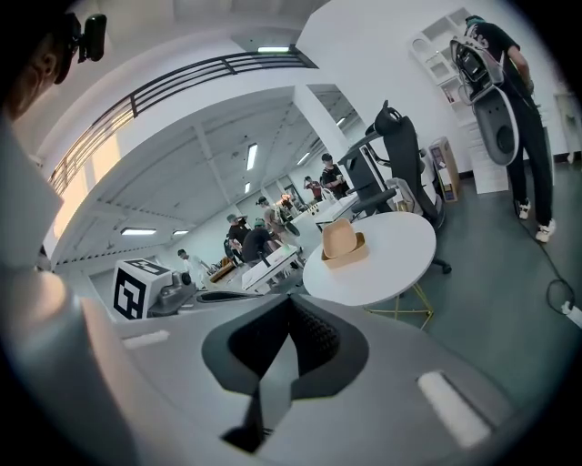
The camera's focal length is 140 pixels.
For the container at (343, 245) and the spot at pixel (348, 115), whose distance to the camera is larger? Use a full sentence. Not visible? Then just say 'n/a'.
Seen from the camera, of the container at (343, 245) and the spot at pixel (348, 115) the further one is the spot at pixel (348, 115).
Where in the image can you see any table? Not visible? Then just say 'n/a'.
(391, 260)
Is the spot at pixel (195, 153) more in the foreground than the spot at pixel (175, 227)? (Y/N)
Y.
